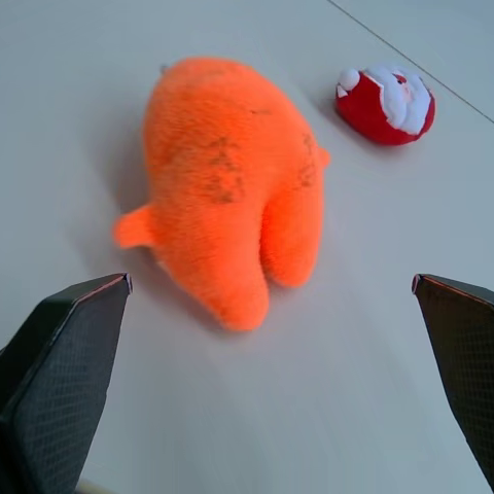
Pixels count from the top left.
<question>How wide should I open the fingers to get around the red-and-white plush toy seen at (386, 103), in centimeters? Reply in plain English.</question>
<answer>The physical width of the red-and-white plush toy seen at (386, 103) comes out to 4.9 cm.</answer>
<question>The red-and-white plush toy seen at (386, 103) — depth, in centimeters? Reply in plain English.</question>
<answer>Looking through the camera, the red-and-white plush toy seen at (386, 103) is about 25.9 cm away.</answer>
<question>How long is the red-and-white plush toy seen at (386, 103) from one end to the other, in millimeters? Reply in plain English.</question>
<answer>The estimated length of the red-and-white plush toy seen at (386, 103) is 69 mm.</answer>
